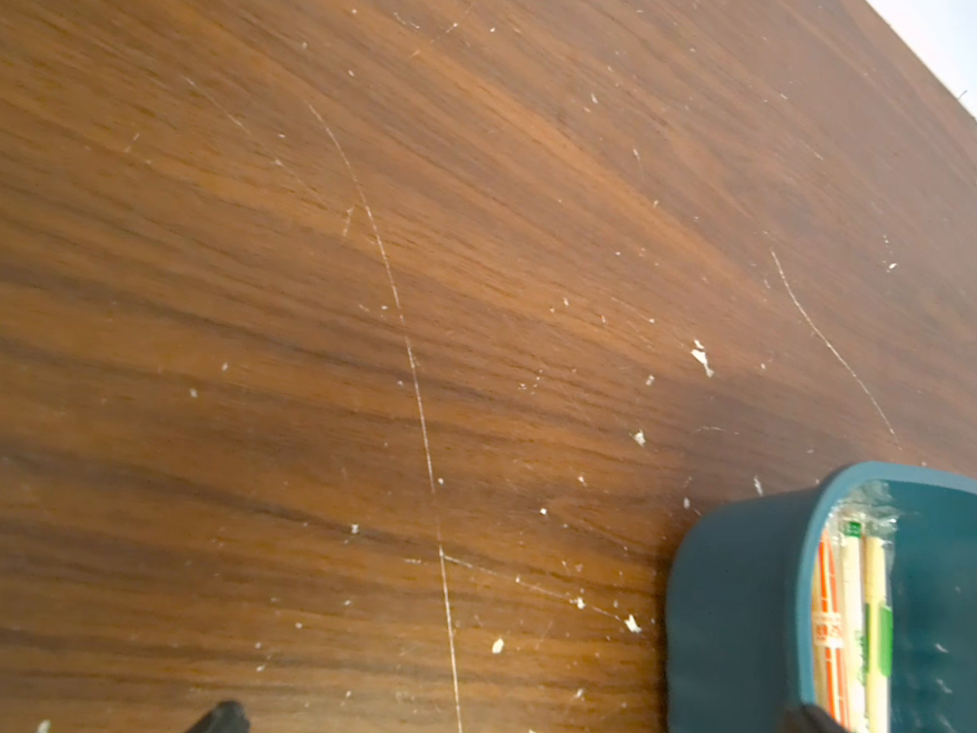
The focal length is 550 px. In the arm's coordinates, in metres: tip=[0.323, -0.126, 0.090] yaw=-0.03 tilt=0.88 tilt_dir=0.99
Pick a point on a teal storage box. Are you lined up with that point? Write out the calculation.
Teal storage box: at (975, 698)
Where the gripper would land if it went straight down: (373, 645)
Error right in the picture ≈ 0.252 m
Error up in the picture ≈ -0.034 m
Picture right, in the arm's axes = (cos(yaw), sin(yaw)) = (cos(-0.03), sin(-0.03)) = (1.000, -0.030)
Picture up, in the arm's axes = (-sin(yaw), cos(yaw)) = (0.030, 1.000)
Move = error right * picture right + error up * picture up = 0.252 * (1.000, -0.030) + (-0.034) * (0.030, 1.000) = (0.251, -0.042) m
New position = tip + move = (0.323, -0.126) + (0.251, -0.042) = (0.574, -0.168) m
Distance to move = sqrt(0.251^2 + (-0.042)^2) = 0.254 m
Lined up (within 0.02 m)? 0.254 >= 0.02, so no
